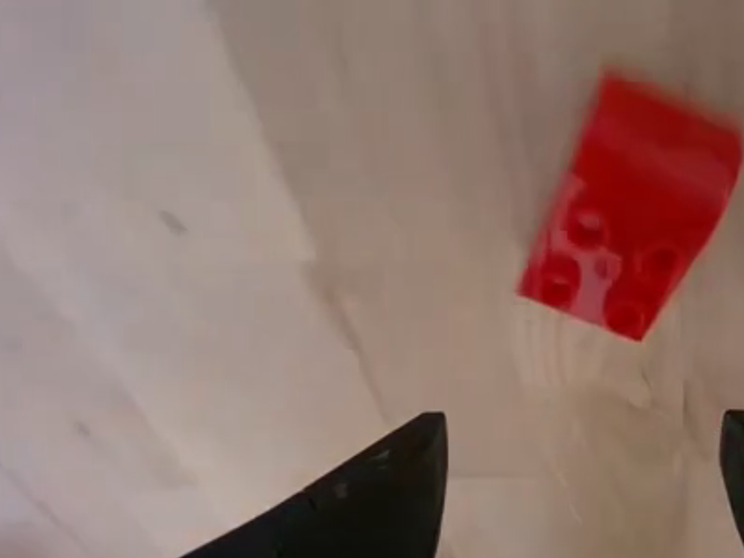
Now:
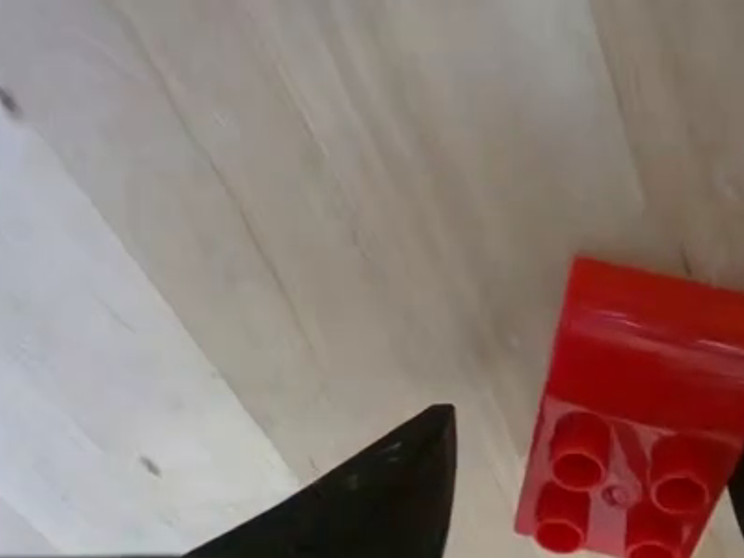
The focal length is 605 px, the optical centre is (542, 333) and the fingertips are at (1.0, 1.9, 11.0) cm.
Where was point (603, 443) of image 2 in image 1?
[603, 221]
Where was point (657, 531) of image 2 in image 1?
[632, 295]
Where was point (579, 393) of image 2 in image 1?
[592, 178]
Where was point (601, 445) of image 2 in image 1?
[602, 222]
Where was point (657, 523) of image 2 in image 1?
[631, 296]
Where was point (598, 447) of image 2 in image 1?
[600, 222]
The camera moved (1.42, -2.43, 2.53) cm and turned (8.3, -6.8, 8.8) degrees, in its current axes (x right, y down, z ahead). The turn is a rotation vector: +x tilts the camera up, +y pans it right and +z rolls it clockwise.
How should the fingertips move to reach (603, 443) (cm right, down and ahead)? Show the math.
Match in image 1: (603, 221)
Lens distortion: small
Corrected for the turn = (603, 221) rotated by (-8.3, 6.8, -8.8) degrees = (664, 295)
Shift in y = 295 - 443 = -148 px
Pixels from centre = 295 - 333 = -38 px
Depth = (focal length · move down - pixels from centre · move ahead) / shift = (605 · (-2.43) - (-38) · 2.53) / (-148) = (-1470.15 - (-96.14)) / (-148) = -1374.01 / (-148) = 9.3 cm
Right of the camera = (x - centre x) · depth / focal length = (603 - 542) · 9.3 / 605 = 0.9 cm
Down from the camera = (y - centre y) · depth / focal length = (443 - 333) · 9.3 / 605 = 1.7 cm
Offset = (right, down, depth) - fingertips = (0.9, 1.7, 9.3) - (1.0, 1.9, 11.0) = (-0.1, -0.2, -1.7) cm
Would the fingertips close on that exact spot? yes
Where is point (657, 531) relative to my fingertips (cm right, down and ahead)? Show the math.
Match in image 1: (632, 295)
Lens distortion: small
Corrected for the turn = (632, 295) rotated by (-8.3, 6.8, -8.8) degrees = (707, 363)
Shift in y = 363 - 531 = -168 px
Pixels from centre = 363 - 333 = 30 px
Depth = (focal length · move down - pixels from centre · move ahead) / shift = (605 · (-2.43) - 30 · 2.53) / (-168) = (-1470.15 - 75.9) / (-168) = -1546.05 / (-168) = 9.2 cm
Right of the camera = (x - centre x) · depth / focal length = (657 - 542) · 9.2 / 605 = 1.7 cm
Down from the camera = (y - centre y) · depth / focal length = (531 - 333) · 9.2 / 605 = 3.0 cm
Offset = (right, down, depth) - fingertips = (1.7, 3.0, 9.2) - (1.0, 1.9, 11.0) = (0.7, 1.1, -1.8) cm
Would the fingertips close on that exact spot? yes
